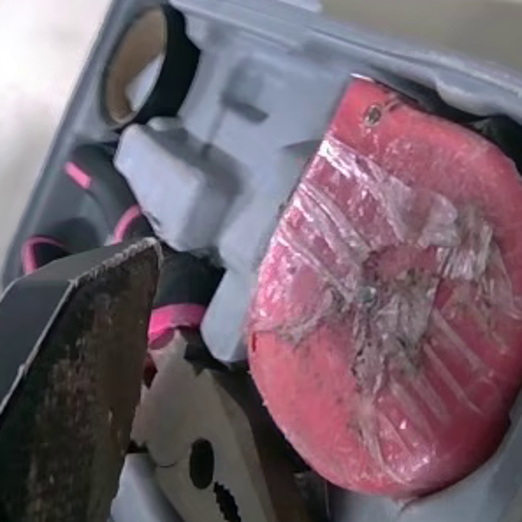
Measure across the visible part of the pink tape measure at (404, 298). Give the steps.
Real size ≈ 5.5 cm
Endpoints: (318, 470), (486, 139)
Apparent size = sqrt((486 - 318)^2 + (470 - 139)^2) = 371 px
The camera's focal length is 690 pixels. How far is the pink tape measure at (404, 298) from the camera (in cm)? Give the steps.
Depth = focal length * real size / apparent size = 690 * 5.5 / 371 = 10.2 cm
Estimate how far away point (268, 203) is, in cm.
14.3
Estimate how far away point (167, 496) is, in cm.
13.7
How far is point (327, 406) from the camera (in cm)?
10.6
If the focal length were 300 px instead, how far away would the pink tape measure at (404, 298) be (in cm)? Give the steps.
Depth = focal length * real size / apparent size = 300 * 5.5 / 371 = 4.4 cm
